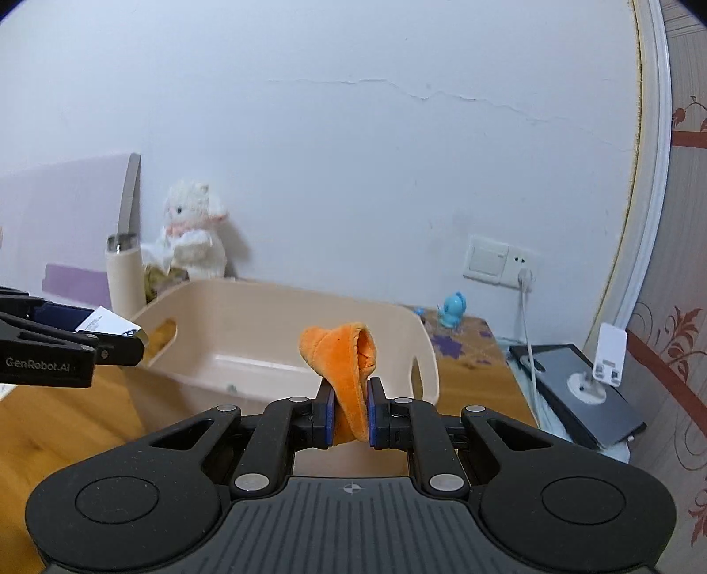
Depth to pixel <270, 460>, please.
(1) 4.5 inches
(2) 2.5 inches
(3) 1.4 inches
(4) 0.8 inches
(2)
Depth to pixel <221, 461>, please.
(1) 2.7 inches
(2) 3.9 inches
(1)
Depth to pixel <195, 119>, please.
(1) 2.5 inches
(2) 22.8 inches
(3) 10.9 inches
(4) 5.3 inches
(2)
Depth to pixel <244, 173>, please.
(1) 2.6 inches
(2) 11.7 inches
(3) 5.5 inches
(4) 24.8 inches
(4)
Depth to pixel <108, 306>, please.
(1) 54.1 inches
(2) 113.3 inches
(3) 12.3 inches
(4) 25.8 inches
(4)
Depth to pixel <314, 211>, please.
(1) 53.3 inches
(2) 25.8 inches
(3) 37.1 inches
(2)
